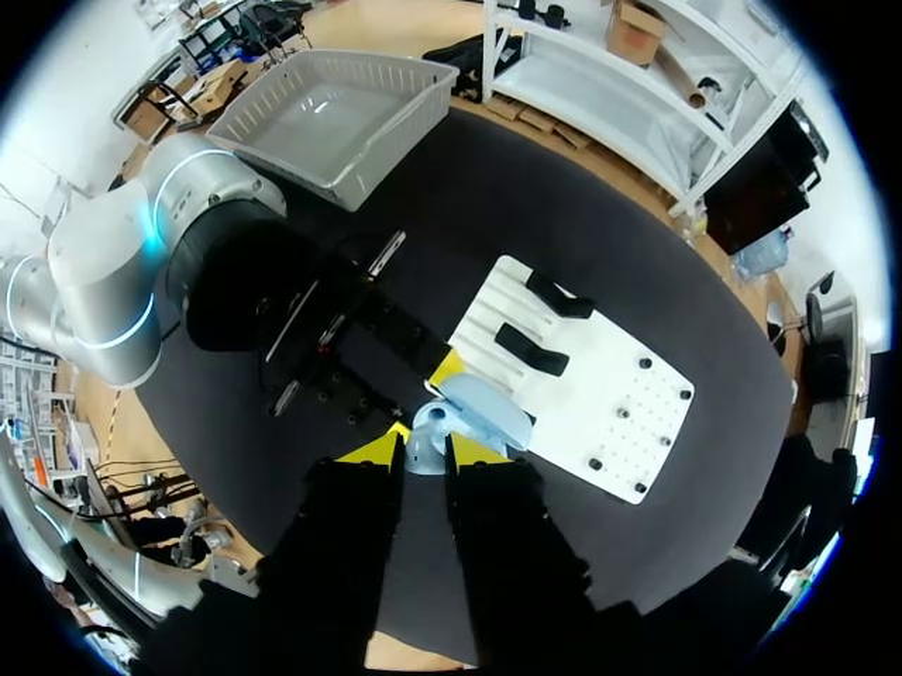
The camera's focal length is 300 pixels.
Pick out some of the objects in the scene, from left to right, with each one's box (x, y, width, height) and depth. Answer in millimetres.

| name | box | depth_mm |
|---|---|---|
| gray plastic basket | [207, 49, 251, 162] | 363 |
| white plastic board | [450, 256, 245, 248] | 262 |
| white metal shelf | [495, 56, 193, 143] | 1025 |
| black strap | [495, 323, 74, 53] | 245 |
| black strap | [526, 272, 69, 48] | 267 |

